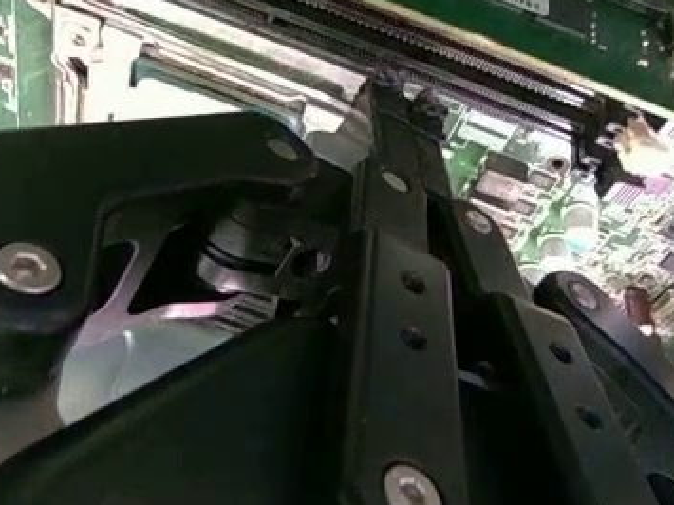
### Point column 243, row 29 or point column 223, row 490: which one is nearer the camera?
Point column 223, row 490, by the look of it.

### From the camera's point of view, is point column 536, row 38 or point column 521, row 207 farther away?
That would be point column 521, row 207.

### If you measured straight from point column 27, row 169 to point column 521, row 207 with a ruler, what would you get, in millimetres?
131 mm

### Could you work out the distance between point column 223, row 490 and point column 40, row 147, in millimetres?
Around 45 mm, point to point.

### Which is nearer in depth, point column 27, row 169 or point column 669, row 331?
Going with point column 27, row 169.

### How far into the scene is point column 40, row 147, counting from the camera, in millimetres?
That's 86 mm.

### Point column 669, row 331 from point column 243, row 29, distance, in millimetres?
I get 141 mm.

